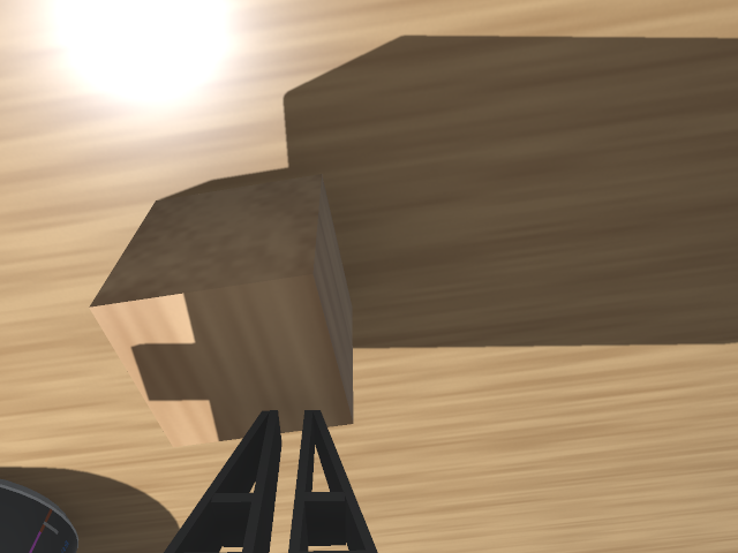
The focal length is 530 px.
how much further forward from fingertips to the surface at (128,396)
4.4 cm

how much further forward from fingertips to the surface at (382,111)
4.4 cm

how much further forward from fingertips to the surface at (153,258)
1.7 cm

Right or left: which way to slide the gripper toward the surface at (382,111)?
right

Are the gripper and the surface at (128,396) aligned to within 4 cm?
no

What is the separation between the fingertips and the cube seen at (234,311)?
2.7 cm

